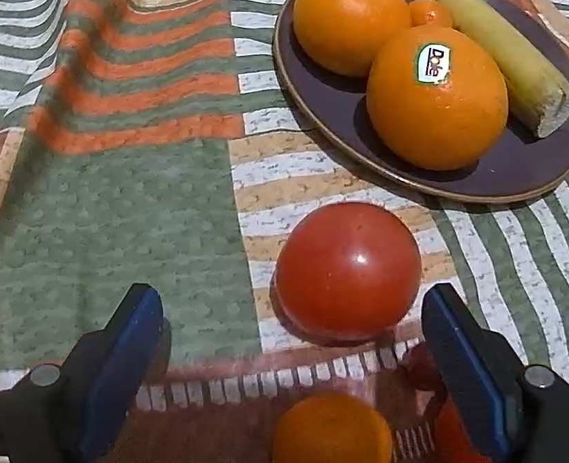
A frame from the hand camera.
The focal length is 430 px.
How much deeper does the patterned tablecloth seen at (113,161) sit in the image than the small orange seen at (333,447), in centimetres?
6.9
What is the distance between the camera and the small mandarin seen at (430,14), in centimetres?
20.6
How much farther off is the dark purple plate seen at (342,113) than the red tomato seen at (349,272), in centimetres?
7.0
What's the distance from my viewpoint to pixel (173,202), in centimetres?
17.4
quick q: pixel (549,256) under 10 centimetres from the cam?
No.
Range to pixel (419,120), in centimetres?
15.8
